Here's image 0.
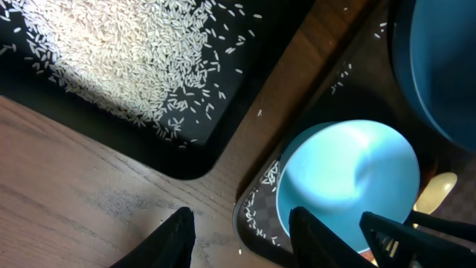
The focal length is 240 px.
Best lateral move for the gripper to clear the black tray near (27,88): right.
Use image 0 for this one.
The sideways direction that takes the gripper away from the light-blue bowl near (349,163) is left.
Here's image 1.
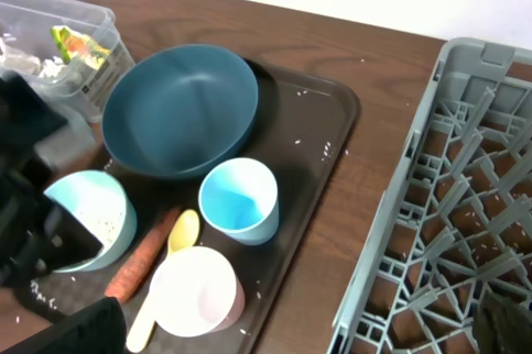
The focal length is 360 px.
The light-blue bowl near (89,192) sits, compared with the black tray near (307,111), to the left in the photo.
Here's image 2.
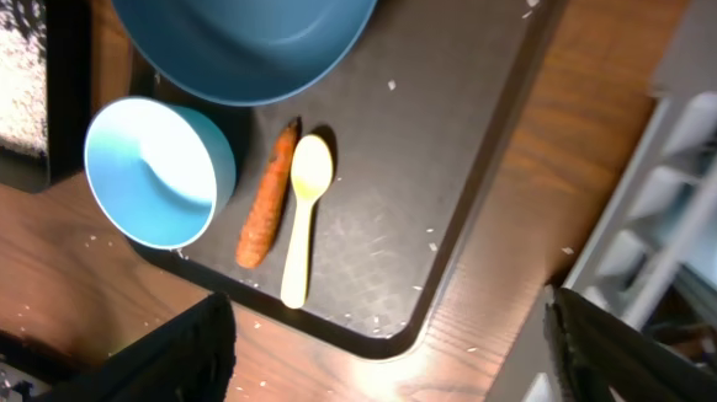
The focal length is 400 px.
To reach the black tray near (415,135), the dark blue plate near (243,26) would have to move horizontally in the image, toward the right.
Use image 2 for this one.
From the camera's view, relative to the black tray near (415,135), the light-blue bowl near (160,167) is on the left.
